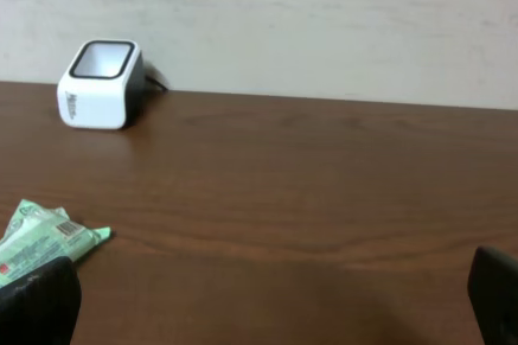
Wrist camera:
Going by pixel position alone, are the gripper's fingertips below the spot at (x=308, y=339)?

no

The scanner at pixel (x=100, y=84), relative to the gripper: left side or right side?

left

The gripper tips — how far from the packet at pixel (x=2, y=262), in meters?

0.260

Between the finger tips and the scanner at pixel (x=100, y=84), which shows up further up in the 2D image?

the scanner at pixel (x=100, y=84)

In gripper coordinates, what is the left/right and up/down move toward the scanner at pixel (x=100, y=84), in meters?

left by 0.207, down by 0.055

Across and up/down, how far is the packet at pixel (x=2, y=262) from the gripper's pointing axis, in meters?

left by 0.187, down by 0.115

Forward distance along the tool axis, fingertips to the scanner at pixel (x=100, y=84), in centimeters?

39.0

